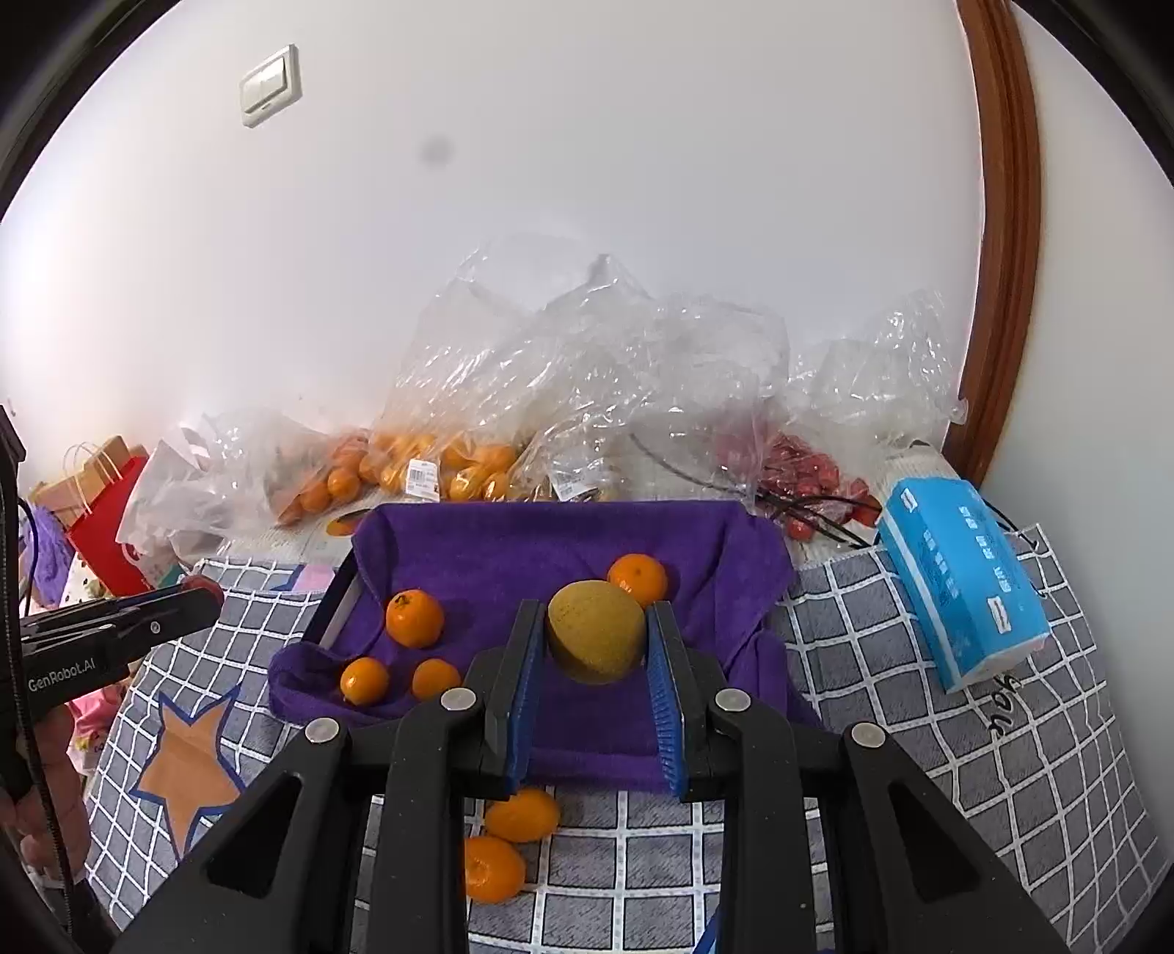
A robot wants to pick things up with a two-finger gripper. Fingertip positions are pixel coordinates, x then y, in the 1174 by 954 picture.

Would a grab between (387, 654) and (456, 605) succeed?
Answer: Yes

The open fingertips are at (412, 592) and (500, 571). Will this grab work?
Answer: No

